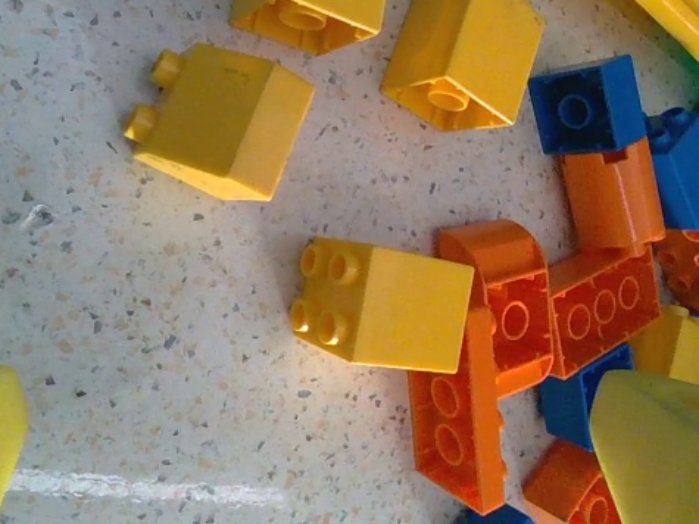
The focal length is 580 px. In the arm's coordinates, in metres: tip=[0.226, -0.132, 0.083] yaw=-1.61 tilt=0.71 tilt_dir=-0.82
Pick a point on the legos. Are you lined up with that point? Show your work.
Legos: pixel (395, 306)
Where the gripper would land if it went straight down: (168, 315)
Gap right in the picture ~ 0.053 m
Gap up in the picture ~ 0.003 m
Picture right, in the arm's axes = (cos(yaw), sin(yaw)) = (cos(-1.61), sin(-1.61)) = (-0.039, -0.999)
Picture up, in the arm's axes = (-sin(yaw), cos(yaw)) = (0.999, -0.039)
Move = gap right * picture right + gap up * picture up = 0.053 * (-0.039, -0.999) + 0.003 * (0.999, -0.039) = (0.001, -0.053) m
Target = tip + move = (0.226, -0.132) + (0.001, -0.053) = (0.227, -0.185) m
Length of the move = sqrt(0.001**2 + (-0.053)**2) = 0.053 m
Lined up (within 0.02 m)? 0.053 >= 0.02, so no
